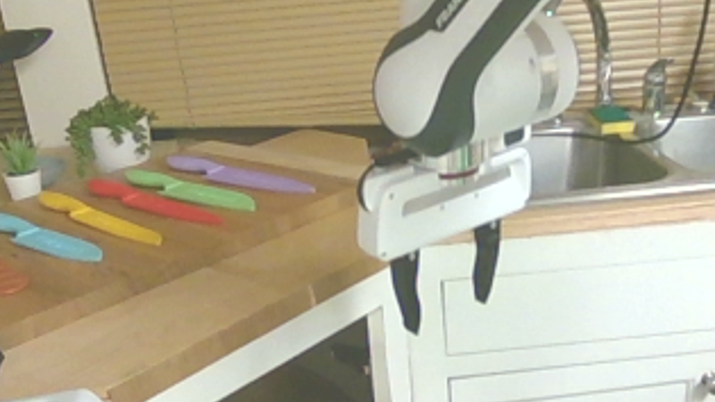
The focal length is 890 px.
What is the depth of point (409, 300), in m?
0.892
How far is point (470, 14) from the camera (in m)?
0.625
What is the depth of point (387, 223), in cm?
82.2
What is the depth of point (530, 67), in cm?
70.9
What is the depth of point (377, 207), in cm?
81.2
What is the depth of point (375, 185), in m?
0.816
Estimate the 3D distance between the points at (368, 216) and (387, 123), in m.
0.137
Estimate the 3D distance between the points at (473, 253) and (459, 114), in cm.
29.3
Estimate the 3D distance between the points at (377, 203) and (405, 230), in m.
0.045
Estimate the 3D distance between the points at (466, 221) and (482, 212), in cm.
2.2
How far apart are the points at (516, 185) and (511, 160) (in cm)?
3.3
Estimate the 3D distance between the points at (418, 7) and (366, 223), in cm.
19.9
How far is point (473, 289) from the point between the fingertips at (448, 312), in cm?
4.1
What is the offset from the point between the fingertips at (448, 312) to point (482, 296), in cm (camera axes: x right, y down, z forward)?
3.7, -1.6, 1.1
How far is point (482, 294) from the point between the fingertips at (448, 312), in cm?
4.2
